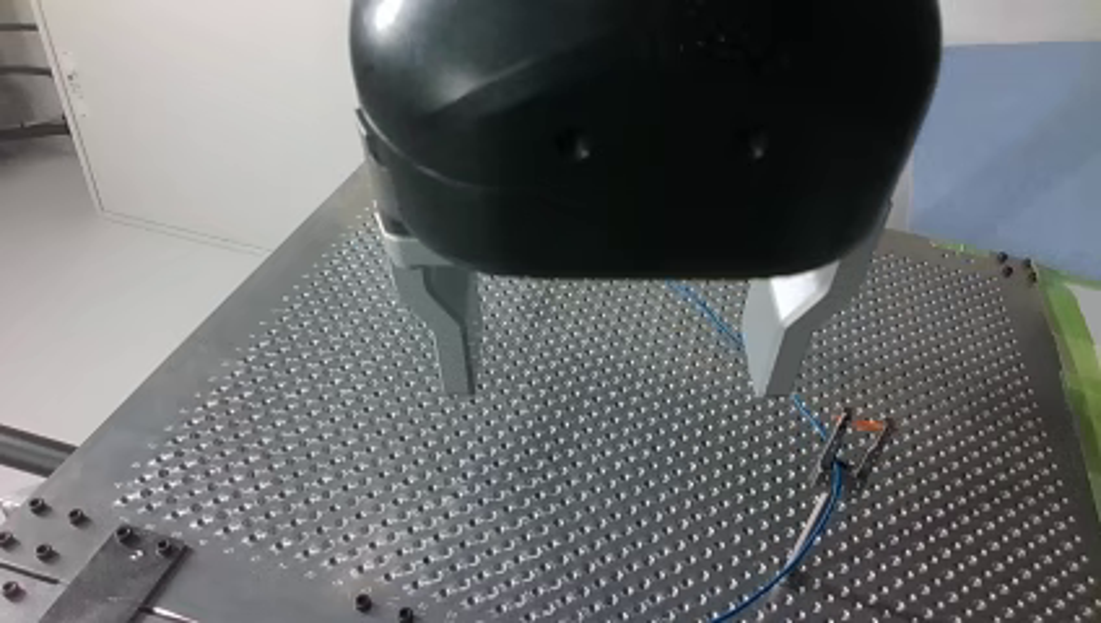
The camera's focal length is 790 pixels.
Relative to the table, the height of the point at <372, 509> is 0.0 cm.
